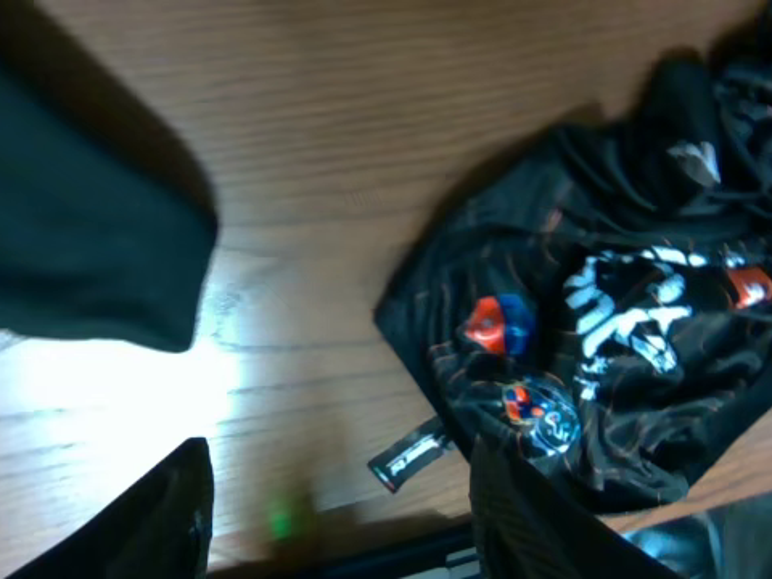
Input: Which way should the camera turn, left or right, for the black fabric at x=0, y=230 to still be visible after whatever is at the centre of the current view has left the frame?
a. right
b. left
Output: b
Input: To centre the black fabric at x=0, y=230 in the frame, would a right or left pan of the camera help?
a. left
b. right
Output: a
